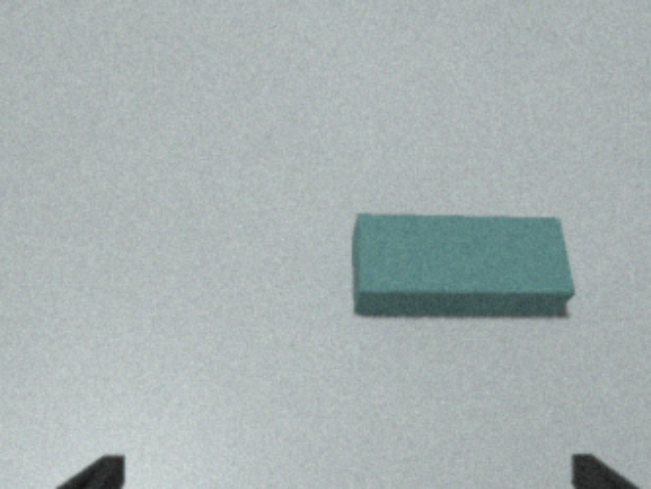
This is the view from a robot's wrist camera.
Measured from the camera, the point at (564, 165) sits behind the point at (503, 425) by 5cm.
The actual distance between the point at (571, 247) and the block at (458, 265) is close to 6cm.
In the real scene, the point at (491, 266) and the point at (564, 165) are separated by 8cm, point to point.
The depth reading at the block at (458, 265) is 26cm.
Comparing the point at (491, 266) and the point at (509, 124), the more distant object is the point at (509, 124).
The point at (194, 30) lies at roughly 32cm from the camera.
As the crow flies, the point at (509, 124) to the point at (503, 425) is 13cm.
